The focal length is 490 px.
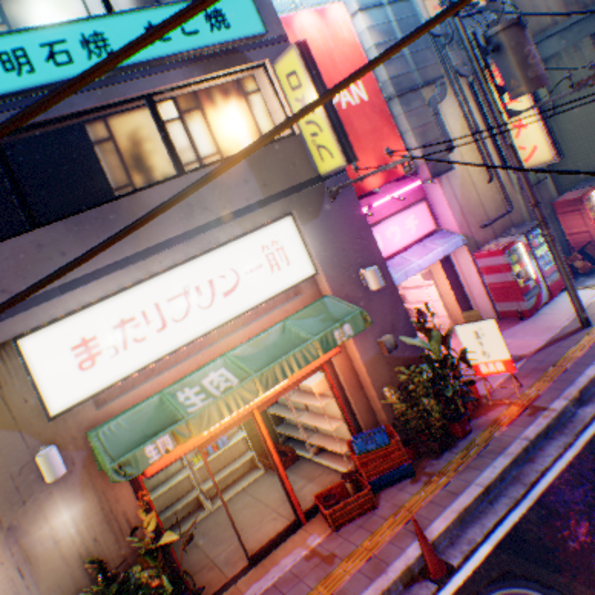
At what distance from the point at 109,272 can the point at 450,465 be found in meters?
7.00

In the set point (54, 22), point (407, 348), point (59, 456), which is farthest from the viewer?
point (407, 348)

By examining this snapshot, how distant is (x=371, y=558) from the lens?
835 cm

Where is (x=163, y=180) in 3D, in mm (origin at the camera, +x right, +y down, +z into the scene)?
(-2392, -2100, 8300)

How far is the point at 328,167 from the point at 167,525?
8.49 metres

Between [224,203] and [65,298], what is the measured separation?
3271 mm

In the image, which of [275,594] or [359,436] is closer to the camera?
[275,594]

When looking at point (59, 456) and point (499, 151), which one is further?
point (499, 151)

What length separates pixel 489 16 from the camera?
52.2ft

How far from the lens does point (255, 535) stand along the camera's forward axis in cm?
993

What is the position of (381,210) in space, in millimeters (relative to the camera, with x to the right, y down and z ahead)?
(2270, -2501, 14036)

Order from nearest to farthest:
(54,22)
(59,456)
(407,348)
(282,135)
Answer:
(59,456)
(54,22)
(282,135)
(407,348)

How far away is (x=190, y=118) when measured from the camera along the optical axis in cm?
919

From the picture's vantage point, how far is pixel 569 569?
732cm

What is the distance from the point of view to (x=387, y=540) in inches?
339

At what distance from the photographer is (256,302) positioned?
30.1 ft

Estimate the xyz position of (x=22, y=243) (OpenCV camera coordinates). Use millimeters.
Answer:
(-4189, -827, 6909)

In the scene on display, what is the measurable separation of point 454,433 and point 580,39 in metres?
13.7

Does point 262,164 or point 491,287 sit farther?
point 491,287

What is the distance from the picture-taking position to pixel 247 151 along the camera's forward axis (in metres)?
1.95

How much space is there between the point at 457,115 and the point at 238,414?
11.5 metres

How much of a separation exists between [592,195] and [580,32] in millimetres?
5181

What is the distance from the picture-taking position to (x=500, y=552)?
7933 millimetres
